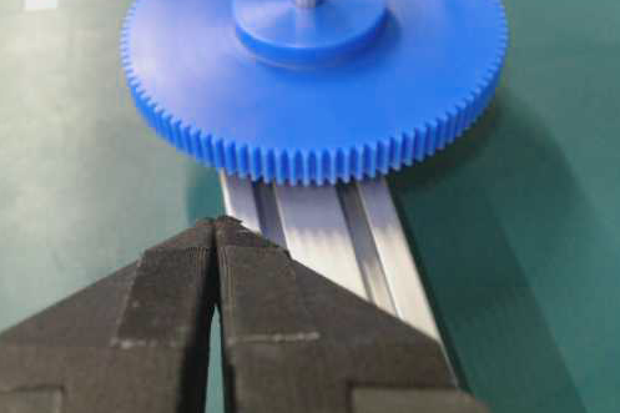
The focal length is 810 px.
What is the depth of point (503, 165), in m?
0.337
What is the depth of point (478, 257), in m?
0.308
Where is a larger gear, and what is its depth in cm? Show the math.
Location: (351, 87)
Edge pixels: (122, 53), (504, 53)
Size in the image = 504 − 122 = 382 px
Physical size ≈ 14.7 cm
Distance = focal length × physical size / size in the image = 810 × 14.7 / 382 = 31.2 cm
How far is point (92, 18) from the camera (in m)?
0.432
